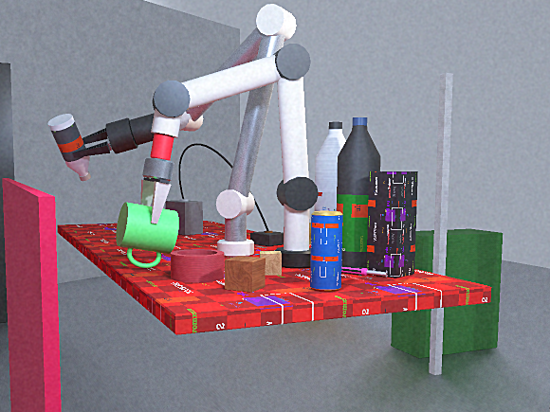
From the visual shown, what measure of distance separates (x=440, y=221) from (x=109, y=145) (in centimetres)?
173.3

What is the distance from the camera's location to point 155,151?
1.246 meters

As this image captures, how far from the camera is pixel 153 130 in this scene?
124.7 cm

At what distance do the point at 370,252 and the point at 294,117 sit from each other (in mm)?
316

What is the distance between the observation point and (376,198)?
1211 millimetres

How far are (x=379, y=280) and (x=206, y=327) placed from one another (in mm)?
402

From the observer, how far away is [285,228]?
1.322 metres

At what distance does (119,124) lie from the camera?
163.9cm

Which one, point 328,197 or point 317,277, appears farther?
point 328,197

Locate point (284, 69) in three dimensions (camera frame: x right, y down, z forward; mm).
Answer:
(18, -274, 1271)

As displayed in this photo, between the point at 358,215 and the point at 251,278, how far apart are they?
1.060 ft

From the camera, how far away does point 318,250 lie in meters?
1.048

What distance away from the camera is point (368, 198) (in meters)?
1.223

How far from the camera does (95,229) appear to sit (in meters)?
2.080

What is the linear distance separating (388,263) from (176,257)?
402 millimetres

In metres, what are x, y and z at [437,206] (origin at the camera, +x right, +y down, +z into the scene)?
(0.743, 0.001, 2.889)

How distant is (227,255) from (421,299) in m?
0.537

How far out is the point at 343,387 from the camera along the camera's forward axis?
273.2 cm

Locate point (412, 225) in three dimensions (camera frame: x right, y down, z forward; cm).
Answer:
(26.7, 3.9, 122.7)
